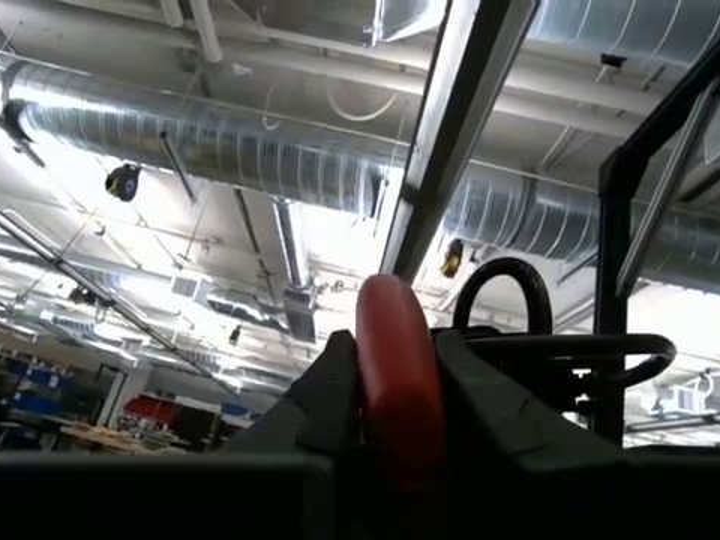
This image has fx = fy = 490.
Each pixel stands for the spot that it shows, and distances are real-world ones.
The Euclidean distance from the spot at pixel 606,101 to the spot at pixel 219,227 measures 9.8 ft.
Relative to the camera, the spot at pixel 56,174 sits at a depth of 11.9 ft.
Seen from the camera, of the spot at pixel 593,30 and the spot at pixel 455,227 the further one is the spot at pixel 455,227.
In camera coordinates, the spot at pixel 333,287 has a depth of 14.7 ft.
